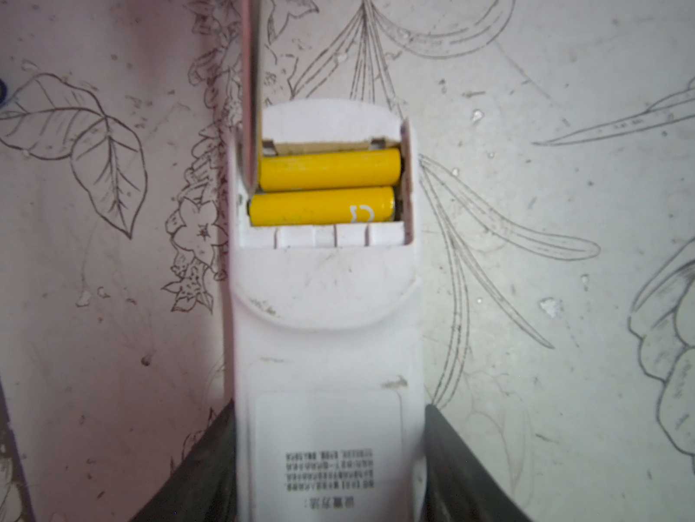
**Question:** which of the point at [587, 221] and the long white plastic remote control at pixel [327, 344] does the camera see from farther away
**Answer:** the point at [587, 221]

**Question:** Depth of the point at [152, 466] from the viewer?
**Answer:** 0.097 m

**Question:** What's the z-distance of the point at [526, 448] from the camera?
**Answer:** 0.101 m

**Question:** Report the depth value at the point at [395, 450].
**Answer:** 0.083 m

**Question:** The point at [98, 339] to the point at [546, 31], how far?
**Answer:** 0.183 m

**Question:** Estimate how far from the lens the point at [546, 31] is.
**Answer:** 0.103 m

